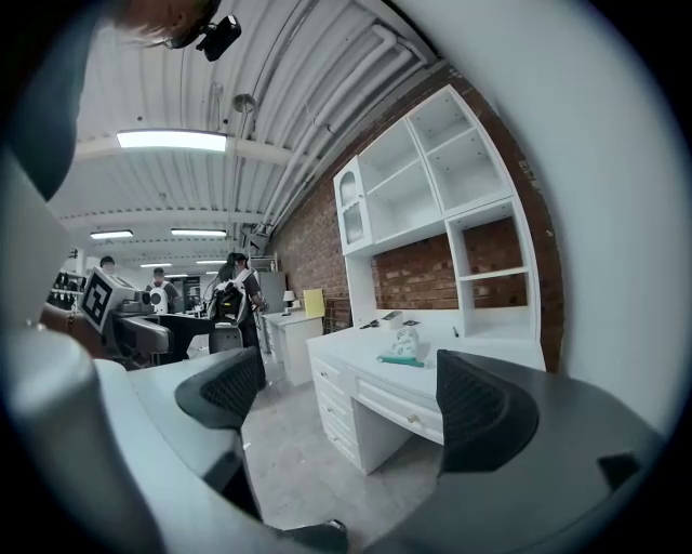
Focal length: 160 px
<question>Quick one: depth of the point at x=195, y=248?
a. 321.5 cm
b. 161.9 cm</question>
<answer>a</answer>
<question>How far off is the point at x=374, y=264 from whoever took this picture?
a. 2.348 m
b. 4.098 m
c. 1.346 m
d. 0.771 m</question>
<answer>c</answer>
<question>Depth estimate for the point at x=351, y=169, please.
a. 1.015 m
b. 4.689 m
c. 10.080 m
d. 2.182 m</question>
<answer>a</answer>
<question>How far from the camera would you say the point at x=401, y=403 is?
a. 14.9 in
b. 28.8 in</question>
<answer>a</answer>
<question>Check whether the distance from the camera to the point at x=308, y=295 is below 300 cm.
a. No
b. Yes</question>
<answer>b</answer>
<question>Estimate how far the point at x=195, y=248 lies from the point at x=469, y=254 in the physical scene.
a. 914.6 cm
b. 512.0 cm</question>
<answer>b</answer>
